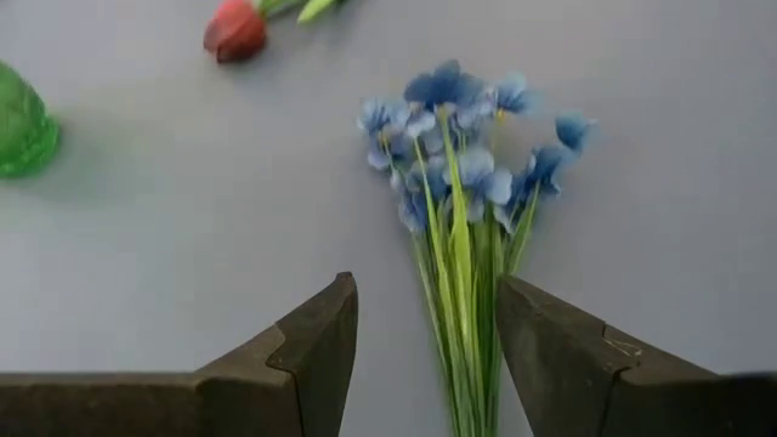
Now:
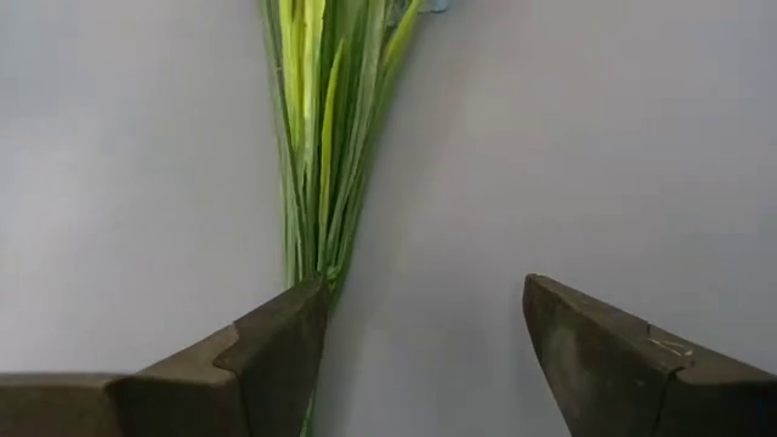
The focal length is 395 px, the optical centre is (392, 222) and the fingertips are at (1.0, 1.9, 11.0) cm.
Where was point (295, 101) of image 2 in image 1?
[452, 322]
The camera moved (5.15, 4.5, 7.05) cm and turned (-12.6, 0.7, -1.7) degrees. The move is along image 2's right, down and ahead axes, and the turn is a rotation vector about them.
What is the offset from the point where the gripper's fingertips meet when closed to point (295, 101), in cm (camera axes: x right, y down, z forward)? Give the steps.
Match in image 1: (452, 322)
Lens distortion: small
With the camera's turn undone = (452, 322) rotated by (12.6, -0.7, 1.7) degrees = (444, 235)
Parallax in x = 444 - 295 = 149 px
Pixels from centre = 444 - 392 = 52 px
Depth = (focal length · move right - pixels from centre · move ahead) / parallax = (395 · 5.15 - 52 · 7.05) / 149 = (2034.25 - 366.6) / 149 = 1667.65 / 149 = 11.2 cm
Right of the camera = (x - centre x) · depth / focal length = (295 - 392) · 11.2 / 395 = -2.8 cm
Down from the camera = (y - centre y) · depth / focal length = (101 - 222) · 11.2 / 395 = -3.4 cm
From the fingertips = (right, down, depth) - fingertips = (-2.8, -3.4, 11.2) - (1.0, 1.9, 11.0) = (-3.8, -5.3, 0.2) cm
Between the fingers? no
